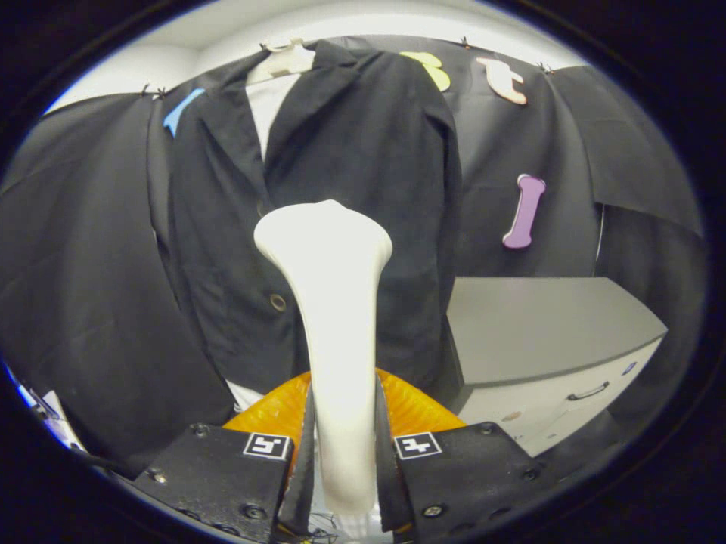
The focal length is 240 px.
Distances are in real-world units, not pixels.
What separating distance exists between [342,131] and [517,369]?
376 mm

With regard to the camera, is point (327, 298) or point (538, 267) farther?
point (538, 267)

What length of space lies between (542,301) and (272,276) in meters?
0.456

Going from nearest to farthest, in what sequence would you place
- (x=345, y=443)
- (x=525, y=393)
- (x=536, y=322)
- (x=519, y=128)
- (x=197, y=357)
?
(x=345, y=443) < (x=525, y=393) < (x=536, y=322) < (x=519, y=128) < (x=197, y=357)

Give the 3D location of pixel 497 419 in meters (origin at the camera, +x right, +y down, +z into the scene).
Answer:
(0.198, 0.238, 0.240)

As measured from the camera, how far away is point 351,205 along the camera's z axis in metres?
0.252

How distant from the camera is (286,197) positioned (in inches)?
9.99

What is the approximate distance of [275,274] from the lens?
0.271 m

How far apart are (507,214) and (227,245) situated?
2.589ft

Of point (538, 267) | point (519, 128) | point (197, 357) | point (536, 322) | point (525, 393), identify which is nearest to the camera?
point (525, 393)

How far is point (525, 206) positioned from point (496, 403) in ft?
2.414

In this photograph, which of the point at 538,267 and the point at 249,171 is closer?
the point at 249,171

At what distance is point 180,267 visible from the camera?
28.7cm

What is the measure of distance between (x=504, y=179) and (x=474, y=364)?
0.690 m

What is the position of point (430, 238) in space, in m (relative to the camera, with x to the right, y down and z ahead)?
(0.077, -0.043, 0.266)

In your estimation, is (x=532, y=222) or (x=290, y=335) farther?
(x=532, y=222)

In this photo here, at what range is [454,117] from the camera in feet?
1.875

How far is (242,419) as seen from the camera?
0.074 meters

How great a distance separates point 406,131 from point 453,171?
8.2cm

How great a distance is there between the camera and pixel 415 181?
254 millimetres

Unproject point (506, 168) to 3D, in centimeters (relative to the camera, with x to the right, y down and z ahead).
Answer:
(47.0, -38.3, 61.7)

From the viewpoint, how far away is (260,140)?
23.6 centimetres

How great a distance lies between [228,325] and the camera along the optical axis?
30.1cm
